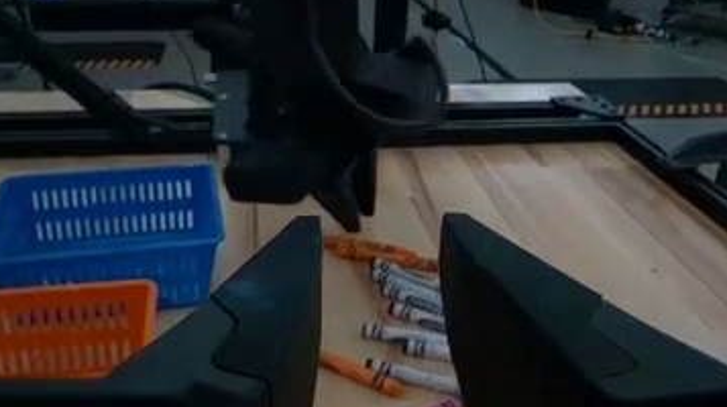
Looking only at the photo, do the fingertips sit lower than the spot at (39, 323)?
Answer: No.
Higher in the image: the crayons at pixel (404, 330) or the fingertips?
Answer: The fingertips are higher in the image.
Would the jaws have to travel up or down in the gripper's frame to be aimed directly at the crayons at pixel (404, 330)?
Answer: It's down in the gripper's frame.
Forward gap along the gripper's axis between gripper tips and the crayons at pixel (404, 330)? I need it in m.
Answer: 0.253m along the approach axis.
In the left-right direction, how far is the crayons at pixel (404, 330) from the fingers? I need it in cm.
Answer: Around 4.6cm right.
